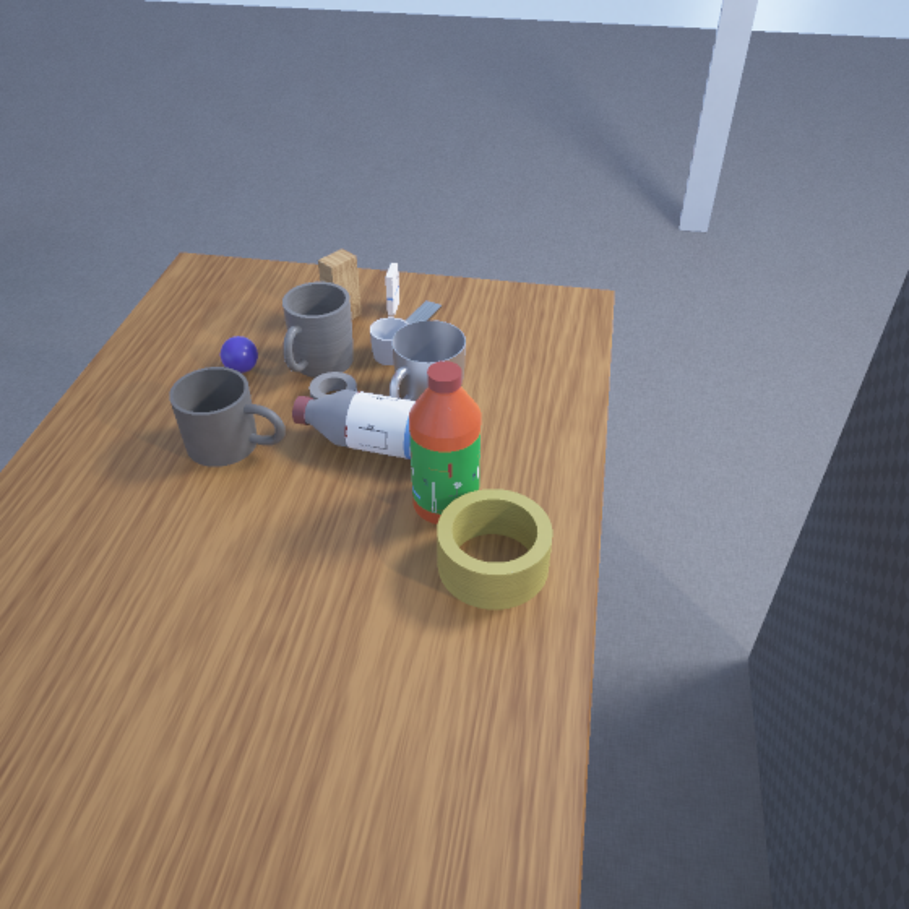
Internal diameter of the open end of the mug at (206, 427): 2.8 inches
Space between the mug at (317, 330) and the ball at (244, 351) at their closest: 1.5 inches
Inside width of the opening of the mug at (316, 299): 2.6 inches
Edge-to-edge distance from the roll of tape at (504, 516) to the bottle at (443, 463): 0.4 inches
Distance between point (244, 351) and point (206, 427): 6.2 inches
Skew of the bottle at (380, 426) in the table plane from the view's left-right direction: 15 degrees
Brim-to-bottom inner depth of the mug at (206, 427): 2.7 inches
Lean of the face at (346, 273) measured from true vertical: 0 degrees
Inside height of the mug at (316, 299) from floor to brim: 3.3 inches
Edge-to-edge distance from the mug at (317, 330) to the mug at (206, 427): 2.7 inches
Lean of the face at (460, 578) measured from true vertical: 0 degrees
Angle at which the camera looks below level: 43 degrees
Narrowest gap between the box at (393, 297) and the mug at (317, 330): 3.2 inches
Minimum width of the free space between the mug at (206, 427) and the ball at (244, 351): 2.8 inches
